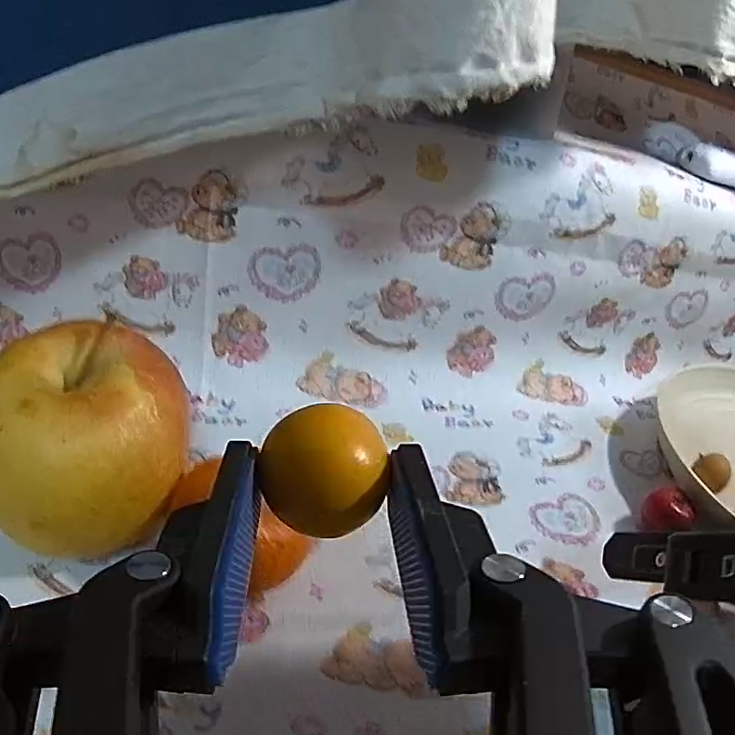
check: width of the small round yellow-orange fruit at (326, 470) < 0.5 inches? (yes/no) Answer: No
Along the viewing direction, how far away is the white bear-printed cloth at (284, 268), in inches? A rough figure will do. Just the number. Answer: 11
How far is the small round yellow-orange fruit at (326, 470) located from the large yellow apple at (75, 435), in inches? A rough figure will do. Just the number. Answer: 4
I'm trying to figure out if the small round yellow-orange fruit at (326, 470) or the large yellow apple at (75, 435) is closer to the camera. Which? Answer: small round yellow-orange fruit
